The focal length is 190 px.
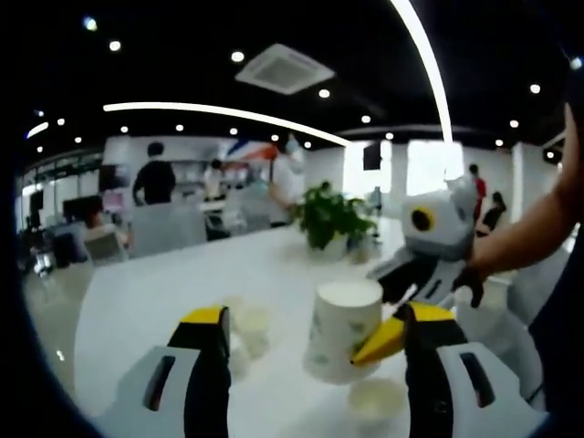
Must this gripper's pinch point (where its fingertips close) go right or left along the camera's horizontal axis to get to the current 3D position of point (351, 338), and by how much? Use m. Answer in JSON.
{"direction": "right", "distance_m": 0.031}

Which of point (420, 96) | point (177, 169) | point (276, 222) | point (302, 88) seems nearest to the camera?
point (276, 222)

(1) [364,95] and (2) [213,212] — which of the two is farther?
(1) [364,95]

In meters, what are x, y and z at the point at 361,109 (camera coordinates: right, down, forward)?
(1.090, -2.488, 3.614)

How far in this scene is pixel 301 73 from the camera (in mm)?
1835

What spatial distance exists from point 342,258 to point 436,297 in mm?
746

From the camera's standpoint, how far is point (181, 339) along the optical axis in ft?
0.209

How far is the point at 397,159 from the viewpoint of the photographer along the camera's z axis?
4.595 meters

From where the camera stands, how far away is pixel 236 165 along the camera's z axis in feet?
15.304

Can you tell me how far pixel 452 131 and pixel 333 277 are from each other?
4.881 meters

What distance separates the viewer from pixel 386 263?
8.24 inches

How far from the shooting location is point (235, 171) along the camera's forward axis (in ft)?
15.250

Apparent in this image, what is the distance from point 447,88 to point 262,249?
11.305ft

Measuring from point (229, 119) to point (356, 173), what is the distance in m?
3.819

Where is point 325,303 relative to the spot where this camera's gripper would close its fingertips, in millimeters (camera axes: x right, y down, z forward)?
(12, 4, 3)

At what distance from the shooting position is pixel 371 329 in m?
0.123

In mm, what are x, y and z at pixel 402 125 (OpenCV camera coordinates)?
(2123, -2302, 3755)

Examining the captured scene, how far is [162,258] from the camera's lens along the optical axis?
737mm

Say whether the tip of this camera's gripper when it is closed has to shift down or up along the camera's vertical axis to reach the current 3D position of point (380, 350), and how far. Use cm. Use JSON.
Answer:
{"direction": "down", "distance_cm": 4.1}

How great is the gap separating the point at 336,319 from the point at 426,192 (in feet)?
0.478

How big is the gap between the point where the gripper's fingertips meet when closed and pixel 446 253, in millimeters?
138

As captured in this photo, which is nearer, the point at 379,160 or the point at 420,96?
the point at 379,160

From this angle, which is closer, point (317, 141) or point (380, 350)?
point (380, 350)

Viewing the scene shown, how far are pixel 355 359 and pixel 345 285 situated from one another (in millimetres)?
61

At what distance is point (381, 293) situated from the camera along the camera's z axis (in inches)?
5.26

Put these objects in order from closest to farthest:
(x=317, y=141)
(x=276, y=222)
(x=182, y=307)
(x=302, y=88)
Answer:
(x=182, y=307) < (x=276, y=222) < (x=302, y=88) < (x=317, y=141)

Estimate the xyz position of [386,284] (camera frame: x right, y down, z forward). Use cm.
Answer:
(8.0, 6.4, 19.2)
